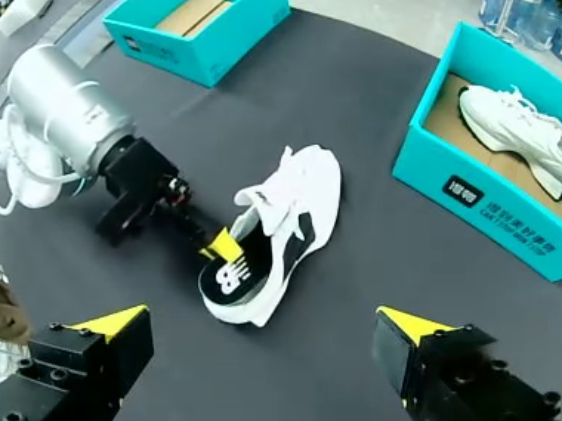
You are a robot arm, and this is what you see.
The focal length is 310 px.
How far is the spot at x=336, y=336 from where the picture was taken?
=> 41.8 centimetres
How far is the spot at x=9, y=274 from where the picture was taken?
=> 53.4 centimetres
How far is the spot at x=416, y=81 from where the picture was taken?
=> 54.3 centimetres
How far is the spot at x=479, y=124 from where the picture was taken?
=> 45.1 centimetres
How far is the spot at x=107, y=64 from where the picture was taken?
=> 71.6 centimetres
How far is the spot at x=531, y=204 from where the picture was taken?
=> 30.3 centimetres
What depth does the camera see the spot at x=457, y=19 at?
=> 162.3 centimetres
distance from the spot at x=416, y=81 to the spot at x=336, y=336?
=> 49.1 centimetres
